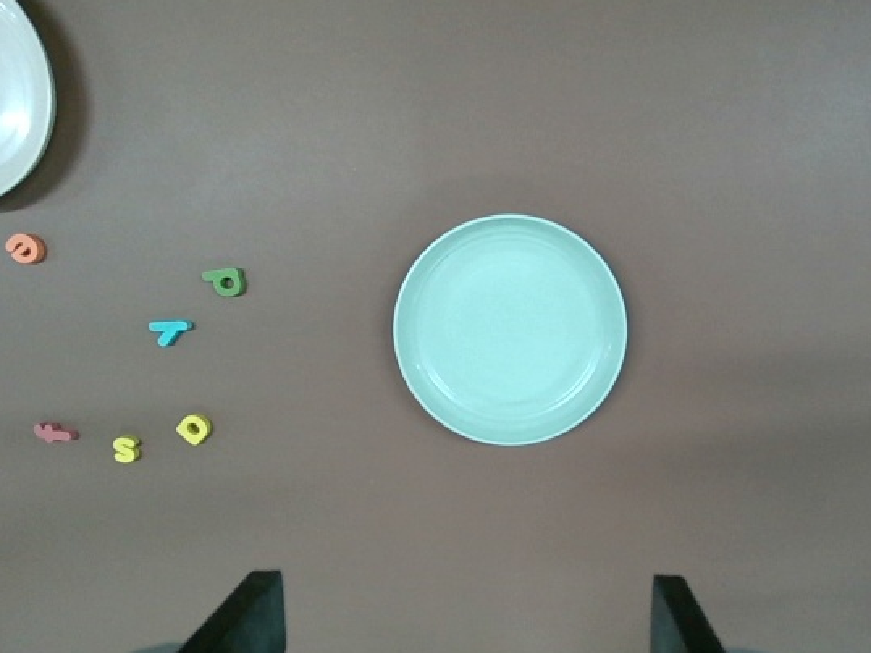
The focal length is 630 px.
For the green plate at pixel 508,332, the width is 7.9 in.
